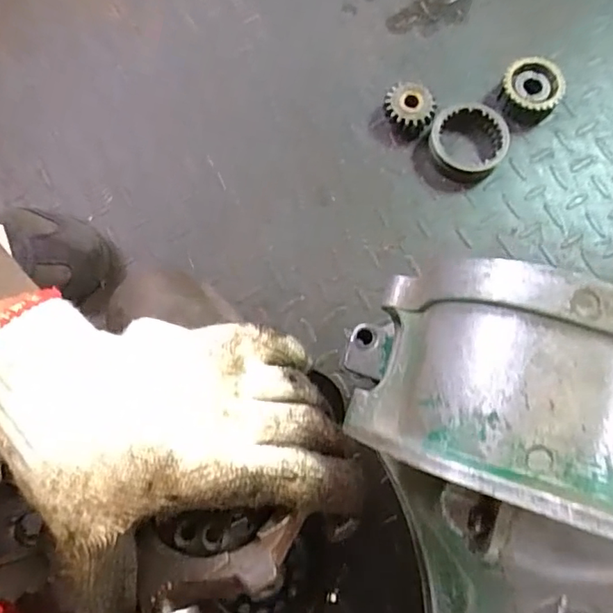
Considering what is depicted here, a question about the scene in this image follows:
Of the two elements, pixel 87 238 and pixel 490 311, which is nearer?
pixel 490 311

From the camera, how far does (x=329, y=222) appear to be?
494mm

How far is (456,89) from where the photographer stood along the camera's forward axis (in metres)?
0.54

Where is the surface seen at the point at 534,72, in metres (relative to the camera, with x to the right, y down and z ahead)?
(0.213, -0.219, 0.510)

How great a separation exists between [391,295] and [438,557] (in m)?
0.14

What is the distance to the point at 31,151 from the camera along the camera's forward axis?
20.37 inches

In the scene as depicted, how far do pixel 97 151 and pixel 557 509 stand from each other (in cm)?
48.8

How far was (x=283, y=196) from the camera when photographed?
19.59 inches

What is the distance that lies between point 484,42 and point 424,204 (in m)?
0.18

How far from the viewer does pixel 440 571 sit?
0.965 ft

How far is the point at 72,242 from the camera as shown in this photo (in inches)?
17.83

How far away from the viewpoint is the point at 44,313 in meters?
0.26

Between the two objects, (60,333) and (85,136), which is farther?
(85,136)

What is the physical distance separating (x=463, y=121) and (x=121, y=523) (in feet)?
1.42

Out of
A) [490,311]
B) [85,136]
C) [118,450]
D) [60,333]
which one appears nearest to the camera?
[490,311]

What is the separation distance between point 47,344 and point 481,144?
0.41 m

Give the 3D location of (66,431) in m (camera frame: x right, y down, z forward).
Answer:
(-0.103, 0.053, 0.233)

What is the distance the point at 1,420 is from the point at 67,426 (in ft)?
0.09

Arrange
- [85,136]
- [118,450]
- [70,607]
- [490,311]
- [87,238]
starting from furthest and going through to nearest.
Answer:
[85,136], [87,238], [70,607], [118,450], [490,311]

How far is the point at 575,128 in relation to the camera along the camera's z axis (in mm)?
523

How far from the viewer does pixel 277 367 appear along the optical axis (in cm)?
27.6

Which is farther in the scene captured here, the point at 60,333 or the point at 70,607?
the point at 70,607

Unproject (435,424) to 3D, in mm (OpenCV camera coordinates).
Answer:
(49, 45, 206)
